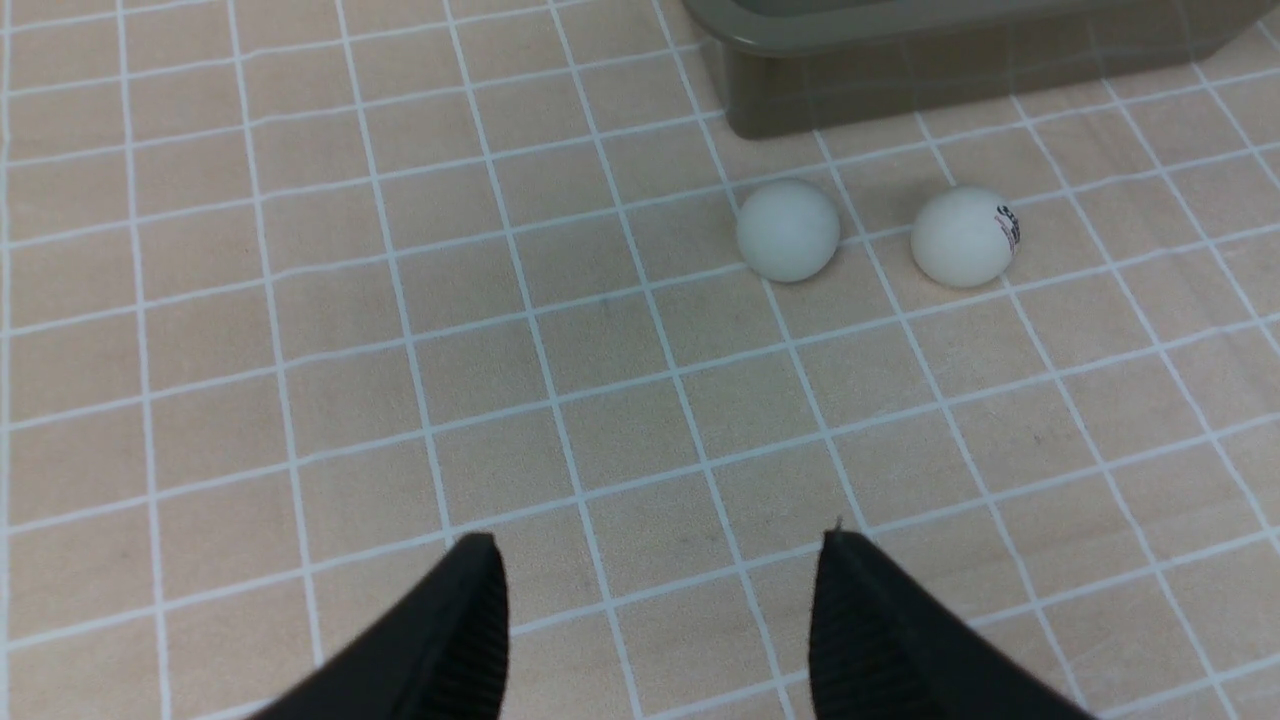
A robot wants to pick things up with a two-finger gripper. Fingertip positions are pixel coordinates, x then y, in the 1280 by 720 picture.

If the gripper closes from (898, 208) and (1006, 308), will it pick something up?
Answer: Yes

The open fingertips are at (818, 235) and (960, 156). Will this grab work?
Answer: No

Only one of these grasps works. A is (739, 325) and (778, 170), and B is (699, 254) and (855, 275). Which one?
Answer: B

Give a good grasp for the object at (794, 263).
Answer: [[707, 226], [853, 273]]

